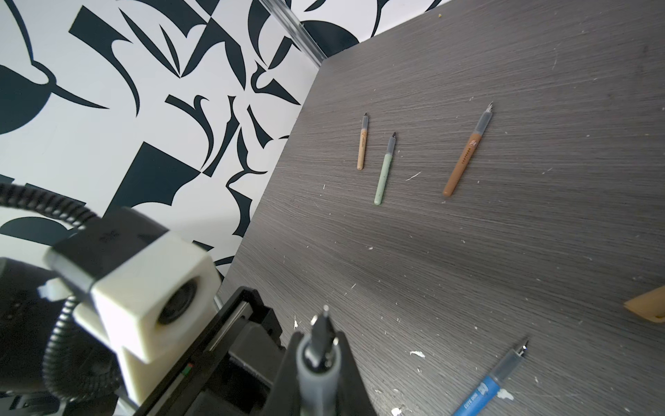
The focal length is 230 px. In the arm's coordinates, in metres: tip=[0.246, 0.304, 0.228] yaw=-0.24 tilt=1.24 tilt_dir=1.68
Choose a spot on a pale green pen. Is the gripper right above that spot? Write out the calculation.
Pale green pen: pixel (391, 143)
Where the gripper would land: (473, 368)
Error right in the picture ~ -0.010 m
Error up in the picture ~ 0.295 m
Picture right, in the arm's axes = (cos(yaw), sin(yaw)) = (cos(-0.24), sin(-0.24)) = (0.971, -0.238)
Picture up, in the arm's axes = (-sin(yaw), cos(yaw)) = (0.238, 0.971)
Move = error right * picture right + error up * picture up = -0.010 * (0.971, -0.238) + 0.295 * (0.238, 0.971) = (0.060, 0.289) m
Target = tip + move = (0.246, 0.304) + (0.060, 0.289) = (0.306, 0.593) m
Distance to move = sqrt(0.060**2 + 0.289**2) = 0.295 m
Lined up (within 0.02 m)? 0.295 >= 0.02, so no
